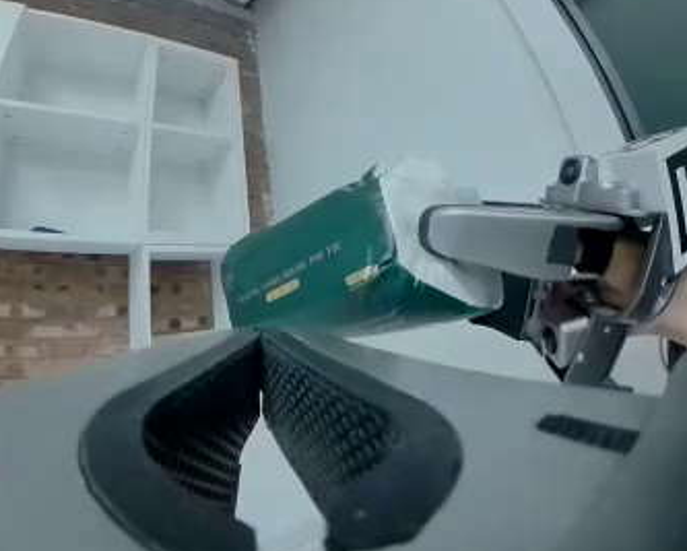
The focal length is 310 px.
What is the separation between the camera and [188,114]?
911 mm

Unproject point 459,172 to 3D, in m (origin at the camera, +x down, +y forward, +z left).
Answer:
(-0.236, 0.741, -0.290)

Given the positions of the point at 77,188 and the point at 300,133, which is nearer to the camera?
the point at 77,188

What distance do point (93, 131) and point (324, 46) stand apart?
87.2 centimetres

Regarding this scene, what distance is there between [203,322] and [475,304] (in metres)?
1.01

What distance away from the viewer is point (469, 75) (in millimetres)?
665

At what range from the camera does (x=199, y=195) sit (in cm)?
94.6

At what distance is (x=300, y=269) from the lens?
193mm

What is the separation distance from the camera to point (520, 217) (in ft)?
0.49

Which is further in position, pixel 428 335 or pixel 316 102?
pixel 316 102

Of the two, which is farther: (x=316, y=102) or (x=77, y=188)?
(x=316, y=102)

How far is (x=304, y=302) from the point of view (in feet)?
0.63

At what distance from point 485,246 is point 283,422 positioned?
121 millimetres

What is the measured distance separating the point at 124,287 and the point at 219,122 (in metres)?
0.63

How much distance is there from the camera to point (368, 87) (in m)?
0.87

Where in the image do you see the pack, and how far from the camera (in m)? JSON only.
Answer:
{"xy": [322, 267], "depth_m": 0.182}

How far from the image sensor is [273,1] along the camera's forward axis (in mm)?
1120

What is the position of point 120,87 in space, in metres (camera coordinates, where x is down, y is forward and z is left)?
(-0.603, 0.731, 0.735)
